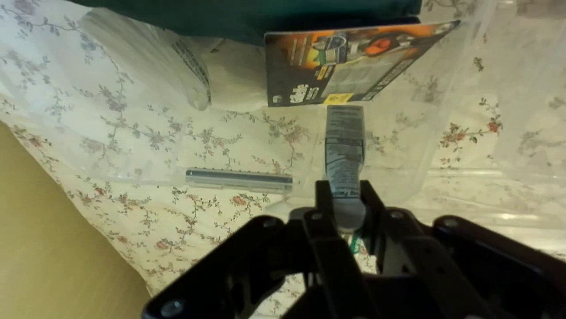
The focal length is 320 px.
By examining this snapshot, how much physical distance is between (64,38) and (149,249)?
0.628m

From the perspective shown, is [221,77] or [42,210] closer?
[221,77]

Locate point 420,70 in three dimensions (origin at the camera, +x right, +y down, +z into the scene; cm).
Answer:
(20.0, -13.6, 47.9)

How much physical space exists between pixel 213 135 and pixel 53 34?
29.1 centimetres

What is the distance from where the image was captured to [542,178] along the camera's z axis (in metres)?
0.576

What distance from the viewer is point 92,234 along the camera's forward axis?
3.651 feet

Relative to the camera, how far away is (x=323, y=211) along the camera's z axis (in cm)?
13.1

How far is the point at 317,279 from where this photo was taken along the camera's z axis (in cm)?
10.1

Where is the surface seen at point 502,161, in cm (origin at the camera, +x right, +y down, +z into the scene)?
(38.1, -0.1, 56.9)

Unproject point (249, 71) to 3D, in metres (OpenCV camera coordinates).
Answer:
(-0.037, -0.093, 0.334)

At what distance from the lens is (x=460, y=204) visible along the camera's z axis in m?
0.663

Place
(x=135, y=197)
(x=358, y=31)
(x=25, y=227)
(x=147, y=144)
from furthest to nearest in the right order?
(x=25, y=227)
(x=135, y=197)
(x=147, y=144)
(x=358, y=31)

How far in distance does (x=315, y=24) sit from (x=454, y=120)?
386 millimetres

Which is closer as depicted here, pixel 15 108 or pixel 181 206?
pixel 15 108

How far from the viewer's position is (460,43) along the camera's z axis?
1.452ft

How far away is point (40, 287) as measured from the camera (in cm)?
97.3

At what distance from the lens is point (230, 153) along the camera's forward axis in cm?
65.7

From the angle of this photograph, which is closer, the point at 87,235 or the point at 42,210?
the point at 42,210

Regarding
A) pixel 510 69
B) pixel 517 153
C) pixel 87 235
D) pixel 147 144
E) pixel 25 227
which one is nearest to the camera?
pixel 510 69

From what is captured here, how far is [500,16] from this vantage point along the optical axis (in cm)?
41.0

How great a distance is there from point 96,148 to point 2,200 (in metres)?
0.374

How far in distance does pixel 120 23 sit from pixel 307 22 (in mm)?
150

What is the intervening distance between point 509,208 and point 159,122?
0.703 meters
